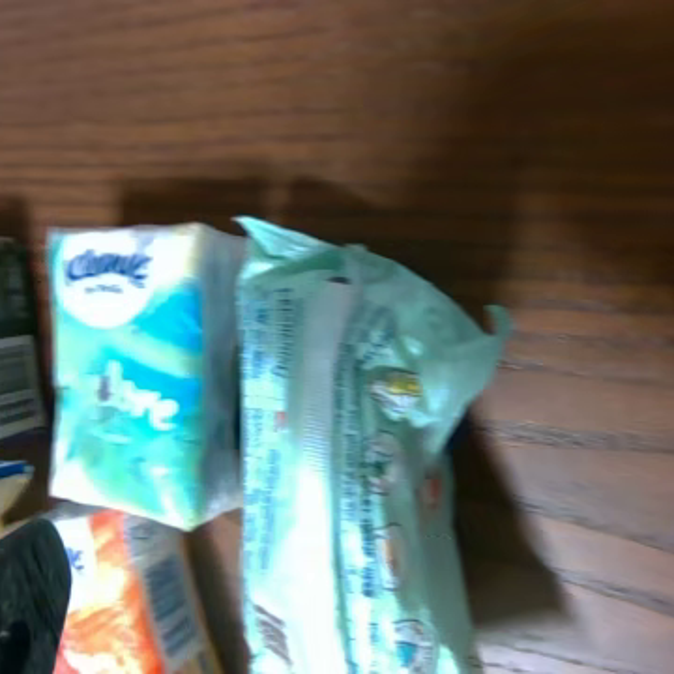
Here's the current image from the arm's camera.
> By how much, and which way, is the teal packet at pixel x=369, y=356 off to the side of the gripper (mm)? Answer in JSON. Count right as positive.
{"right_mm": 2}
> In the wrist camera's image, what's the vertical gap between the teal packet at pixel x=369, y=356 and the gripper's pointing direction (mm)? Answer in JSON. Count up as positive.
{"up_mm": 19}
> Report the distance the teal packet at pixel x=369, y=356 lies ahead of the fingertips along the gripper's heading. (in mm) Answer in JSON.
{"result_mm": 33}
